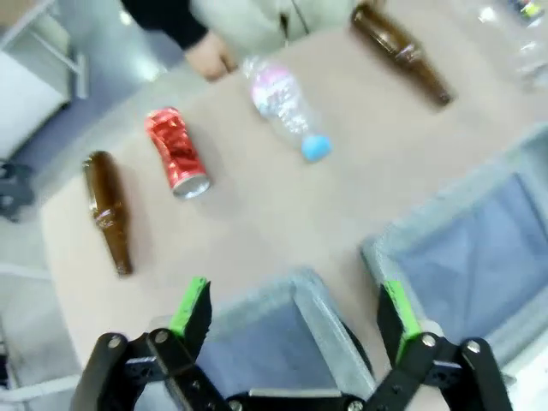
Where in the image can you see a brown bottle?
[108,214]

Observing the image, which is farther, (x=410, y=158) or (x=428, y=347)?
(x=410, y=158)

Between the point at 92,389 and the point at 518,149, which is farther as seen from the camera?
the point at 518,149

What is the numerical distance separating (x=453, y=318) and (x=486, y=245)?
0.08m

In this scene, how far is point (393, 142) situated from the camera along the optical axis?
12.40 inches

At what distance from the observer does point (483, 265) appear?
0.27 m

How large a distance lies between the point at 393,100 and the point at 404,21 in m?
0.14

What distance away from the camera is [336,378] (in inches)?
12.11

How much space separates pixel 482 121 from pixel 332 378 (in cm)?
34.8

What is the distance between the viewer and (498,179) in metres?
0.28

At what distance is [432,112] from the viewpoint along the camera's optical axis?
0.31m

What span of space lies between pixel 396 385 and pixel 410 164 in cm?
27.7

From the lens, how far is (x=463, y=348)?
86 mm

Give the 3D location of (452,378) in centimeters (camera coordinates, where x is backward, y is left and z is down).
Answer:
(-8.6, -6.0, 5.4)

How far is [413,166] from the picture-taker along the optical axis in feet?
1.01

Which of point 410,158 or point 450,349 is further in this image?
point 410,158

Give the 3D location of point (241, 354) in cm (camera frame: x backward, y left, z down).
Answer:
(-33.4, 4.4, 15.3)

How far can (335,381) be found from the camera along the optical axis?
12.25 inches
